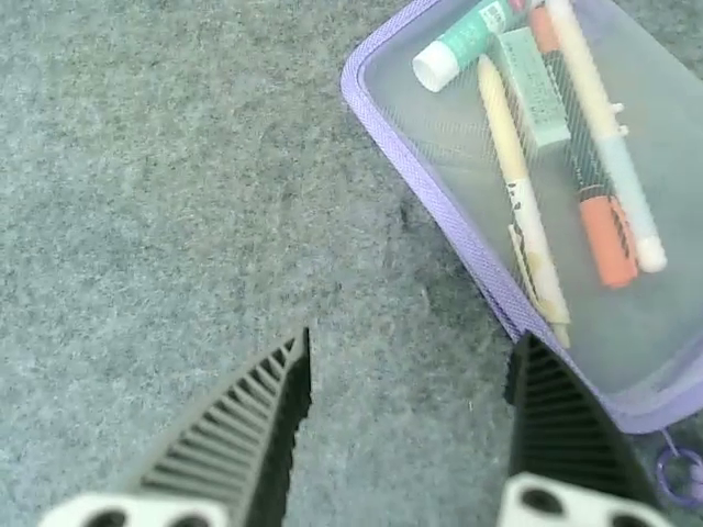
I need to know which of pixel 95,99 and pixel 397,334 is farther from the camera.
=> pixel 95,99
What is the distance between the camera and pixel 647,115 in inches? Roughly is fine.
=> approximately 9 in
What's the depth to pixel 110,397 in inches? Roughly is fine.
=> approximately 9 in
Depth estimate for pixel 85,158, please. Give it in inches. Roughly is fine.
=> approximately 10 in
How far away from the viewer does pixel 207,130 sit in inches? Roughly is fine.
=> approximately 10 in
